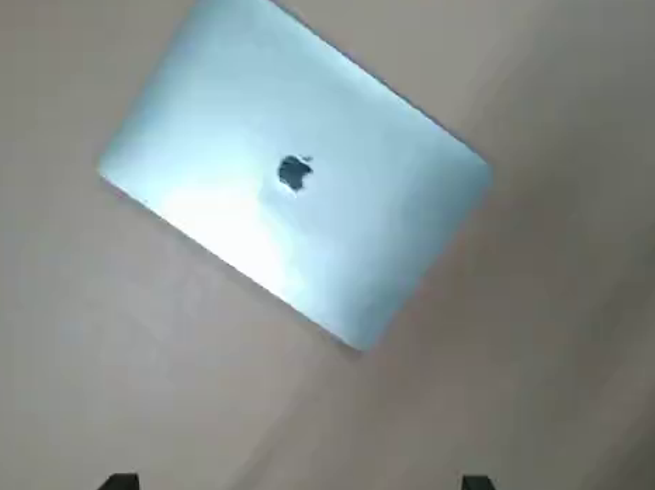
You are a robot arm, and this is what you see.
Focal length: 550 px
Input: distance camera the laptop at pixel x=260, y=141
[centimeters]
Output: 48.7 cm.
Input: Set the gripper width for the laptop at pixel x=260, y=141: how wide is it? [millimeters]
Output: 211 mm.
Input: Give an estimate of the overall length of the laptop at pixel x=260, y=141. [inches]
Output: 11.8 in.
